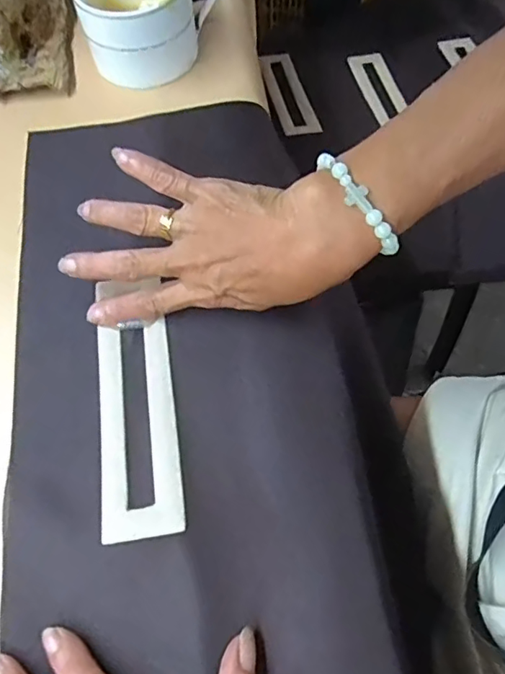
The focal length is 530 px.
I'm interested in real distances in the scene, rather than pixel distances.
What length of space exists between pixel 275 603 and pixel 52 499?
4.87 inches

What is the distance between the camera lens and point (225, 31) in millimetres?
449

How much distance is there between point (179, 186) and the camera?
11.17 inches

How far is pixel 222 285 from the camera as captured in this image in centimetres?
28.8

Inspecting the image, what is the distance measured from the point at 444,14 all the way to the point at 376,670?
0.802 m

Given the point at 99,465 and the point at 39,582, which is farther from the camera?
the point at 99,465

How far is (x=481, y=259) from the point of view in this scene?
58.4cm

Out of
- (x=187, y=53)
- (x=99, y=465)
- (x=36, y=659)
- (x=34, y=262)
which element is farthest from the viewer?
(x=187, y=53)

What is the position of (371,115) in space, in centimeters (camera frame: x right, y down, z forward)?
(13.3, -24.8, 59.9)

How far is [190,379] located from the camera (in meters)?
0.303

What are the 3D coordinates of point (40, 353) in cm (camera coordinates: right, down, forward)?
(-12.7, 1.0, 32.0)

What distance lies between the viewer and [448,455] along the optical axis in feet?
1.315

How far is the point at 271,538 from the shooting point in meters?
0.269

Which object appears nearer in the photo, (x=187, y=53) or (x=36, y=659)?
(x=36, y=659)

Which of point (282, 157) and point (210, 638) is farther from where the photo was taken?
point (282, 157)

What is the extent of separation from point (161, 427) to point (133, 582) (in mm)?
77

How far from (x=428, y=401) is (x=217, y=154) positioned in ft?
0.858

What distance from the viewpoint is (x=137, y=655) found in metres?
0.239

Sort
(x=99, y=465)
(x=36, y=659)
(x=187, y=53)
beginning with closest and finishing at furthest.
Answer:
(x=36, y=659), (x=99, y=465), (x=187, y=53)

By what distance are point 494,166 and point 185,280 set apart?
0.559 feet

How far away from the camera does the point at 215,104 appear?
1.325 ft

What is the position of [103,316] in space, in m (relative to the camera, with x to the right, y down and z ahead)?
(-0.089, -0.013, 0.319)

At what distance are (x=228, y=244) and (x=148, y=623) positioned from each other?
0.607 ft
